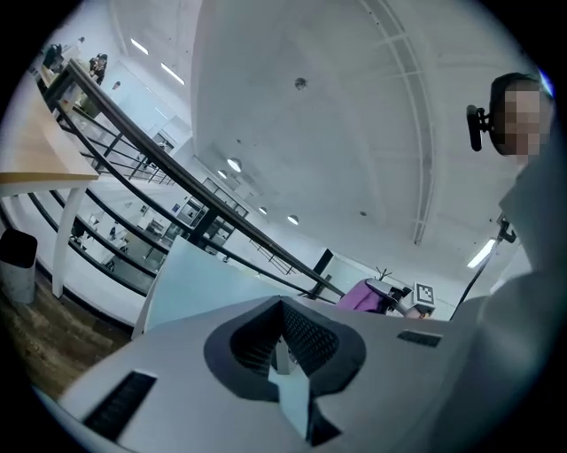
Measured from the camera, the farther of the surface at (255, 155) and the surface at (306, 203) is the surface at (306, 203).
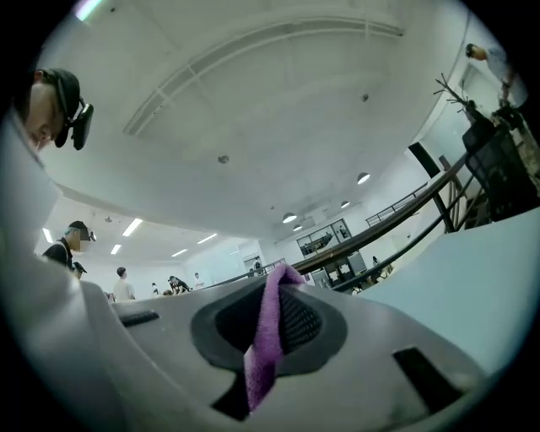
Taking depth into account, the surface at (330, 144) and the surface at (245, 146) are 8ft apart.
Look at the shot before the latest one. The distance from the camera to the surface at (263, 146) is 12ft.
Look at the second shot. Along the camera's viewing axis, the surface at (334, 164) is 13ft out.
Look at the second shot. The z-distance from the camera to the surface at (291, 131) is 9ft.
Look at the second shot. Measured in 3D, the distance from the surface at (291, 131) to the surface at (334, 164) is 7ft.
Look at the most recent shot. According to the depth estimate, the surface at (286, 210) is 18ft from the camera.
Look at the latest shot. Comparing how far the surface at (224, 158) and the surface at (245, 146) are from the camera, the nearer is the surface at (224, 158).
